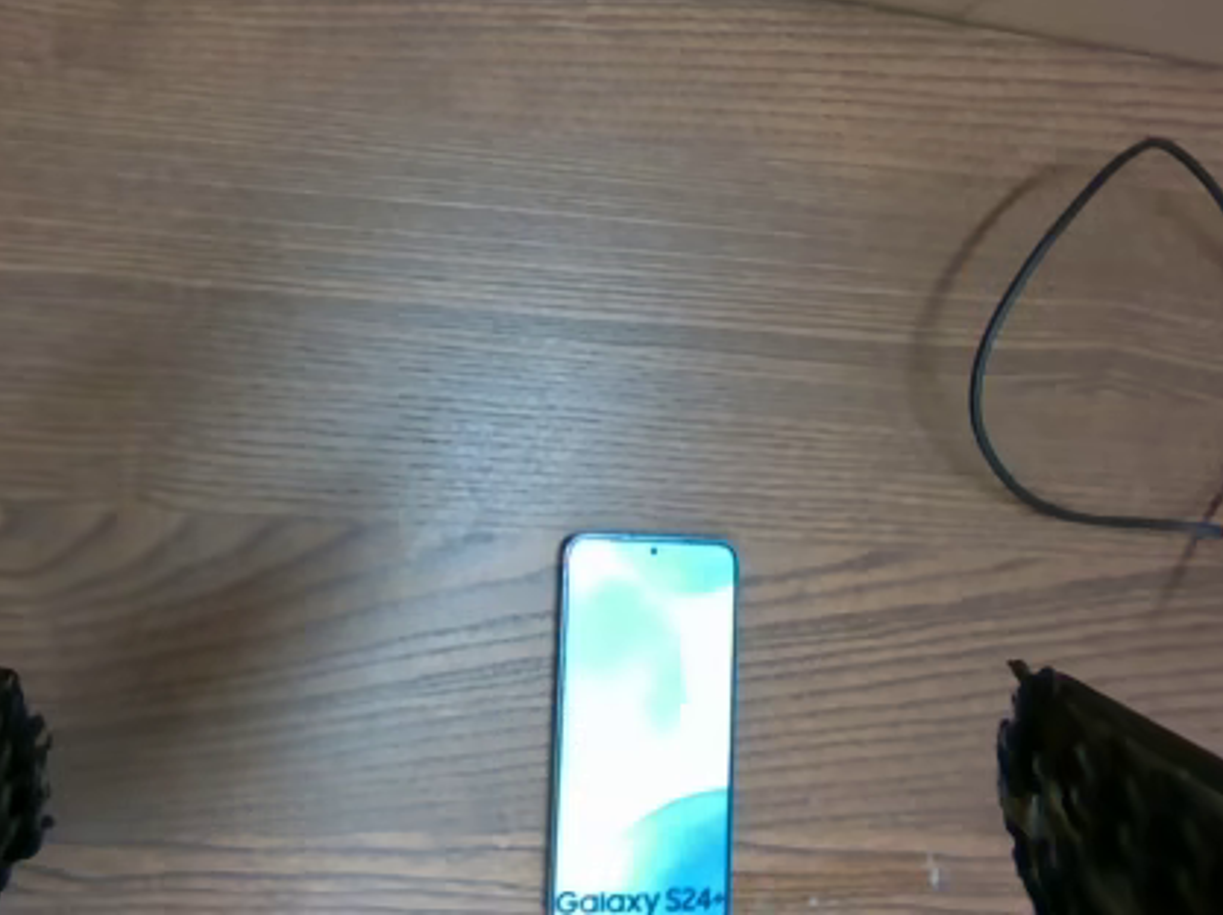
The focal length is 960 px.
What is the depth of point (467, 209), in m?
0.40
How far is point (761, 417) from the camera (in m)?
0.42
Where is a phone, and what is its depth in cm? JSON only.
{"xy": [646, 602], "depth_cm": 39.1}
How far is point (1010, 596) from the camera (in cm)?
43.4
